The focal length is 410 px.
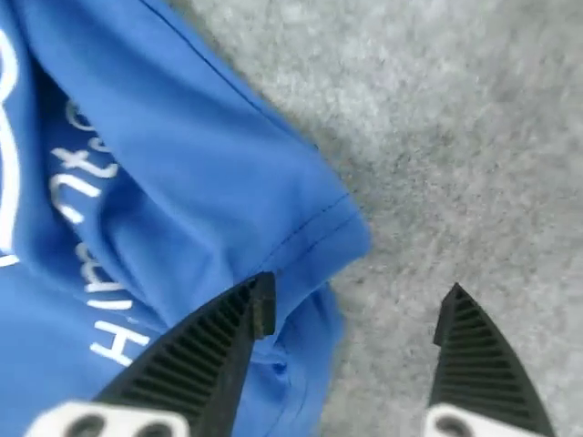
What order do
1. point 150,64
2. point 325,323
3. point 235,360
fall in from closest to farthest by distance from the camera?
1. point 235,360
2. point 150,64
3. point 325,323

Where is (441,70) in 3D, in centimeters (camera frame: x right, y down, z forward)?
(4.8, -5.0, 13.9)

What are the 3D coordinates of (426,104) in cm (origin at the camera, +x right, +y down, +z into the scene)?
(4.3, -3.9, 14.2)

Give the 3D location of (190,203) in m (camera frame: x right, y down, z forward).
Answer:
(-0.034, -0.005, 0.129)

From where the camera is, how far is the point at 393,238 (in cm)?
15.4

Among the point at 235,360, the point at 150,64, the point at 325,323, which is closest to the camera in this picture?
the point at 235,360

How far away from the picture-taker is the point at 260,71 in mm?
136

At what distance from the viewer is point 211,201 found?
130mm

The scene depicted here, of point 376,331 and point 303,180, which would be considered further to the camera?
point 376,331

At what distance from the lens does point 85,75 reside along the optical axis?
117mm

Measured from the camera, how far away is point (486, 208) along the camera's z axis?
0.502 ft

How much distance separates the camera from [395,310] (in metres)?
0.16

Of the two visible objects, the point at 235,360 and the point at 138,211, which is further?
the point at 138,211

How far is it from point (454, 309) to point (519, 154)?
0.07m

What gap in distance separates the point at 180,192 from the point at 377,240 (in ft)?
0.24

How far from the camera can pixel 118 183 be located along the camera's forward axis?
0.422ft

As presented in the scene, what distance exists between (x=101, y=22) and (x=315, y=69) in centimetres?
6.5

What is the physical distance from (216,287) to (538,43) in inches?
5.32

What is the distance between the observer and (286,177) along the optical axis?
131 mm

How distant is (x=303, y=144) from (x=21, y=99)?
8.3cm

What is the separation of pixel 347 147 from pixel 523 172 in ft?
0.21

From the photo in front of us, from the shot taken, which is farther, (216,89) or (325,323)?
(325,323)

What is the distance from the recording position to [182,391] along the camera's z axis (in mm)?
84
